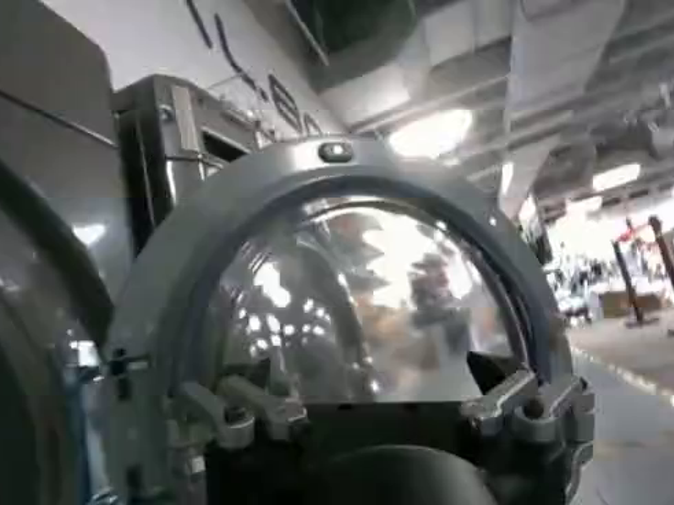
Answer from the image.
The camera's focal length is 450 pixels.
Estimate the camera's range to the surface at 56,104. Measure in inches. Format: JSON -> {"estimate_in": 18.5}
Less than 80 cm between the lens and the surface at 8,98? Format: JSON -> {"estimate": true}
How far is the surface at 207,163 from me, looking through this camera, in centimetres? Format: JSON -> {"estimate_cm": 66.3}
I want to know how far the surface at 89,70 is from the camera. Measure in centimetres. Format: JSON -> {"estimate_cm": 52.9}
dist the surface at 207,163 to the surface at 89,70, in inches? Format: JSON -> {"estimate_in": 7.3}
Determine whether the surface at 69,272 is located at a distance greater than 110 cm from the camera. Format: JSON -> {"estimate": false}
